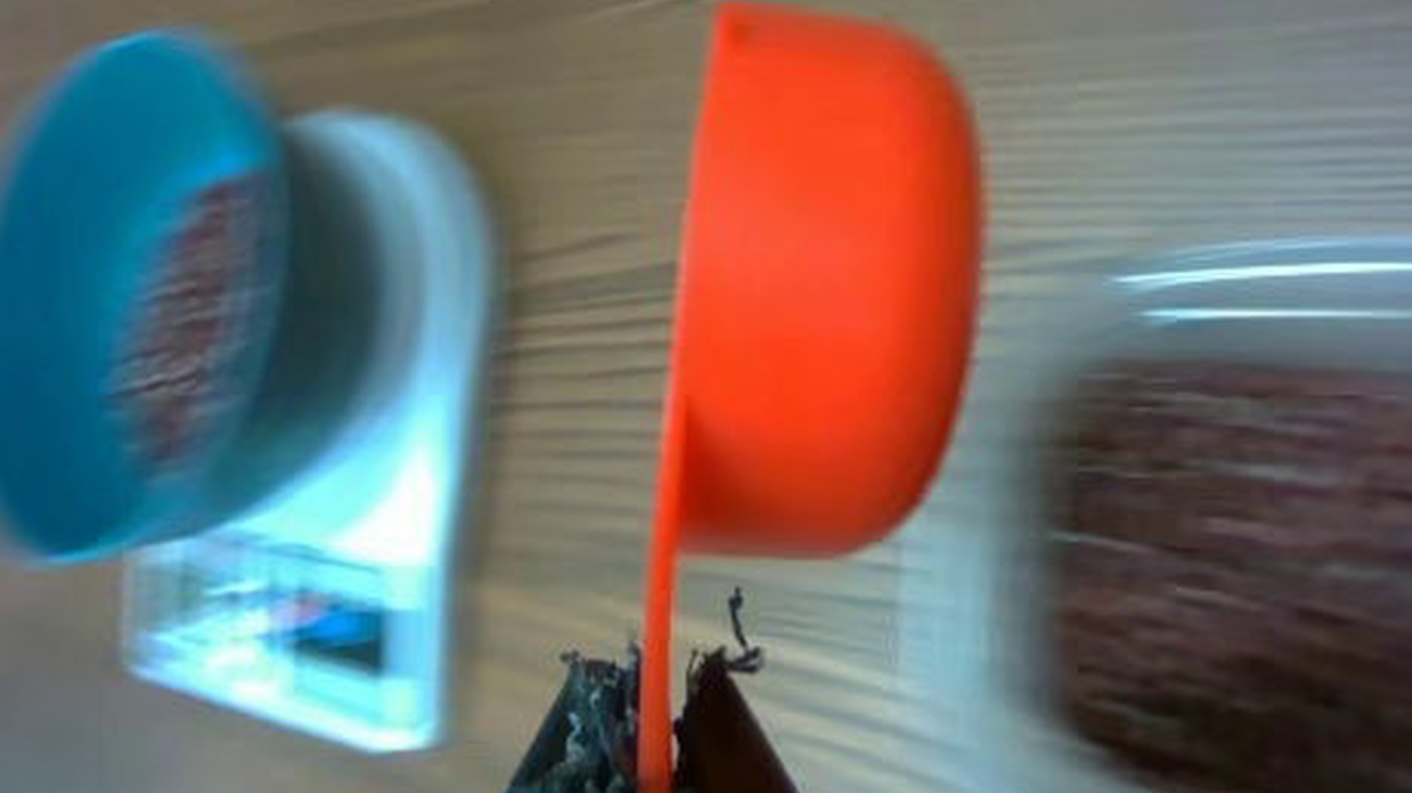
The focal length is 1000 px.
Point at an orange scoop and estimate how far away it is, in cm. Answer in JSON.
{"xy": [825, 301], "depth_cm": 9.4}
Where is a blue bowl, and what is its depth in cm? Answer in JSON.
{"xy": [151, 130], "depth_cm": 35.2}
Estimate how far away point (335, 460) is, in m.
0.324
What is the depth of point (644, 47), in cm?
34.5
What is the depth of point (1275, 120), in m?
0.240
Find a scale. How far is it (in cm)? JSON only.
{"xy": [289, 604], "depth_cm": 35.9}
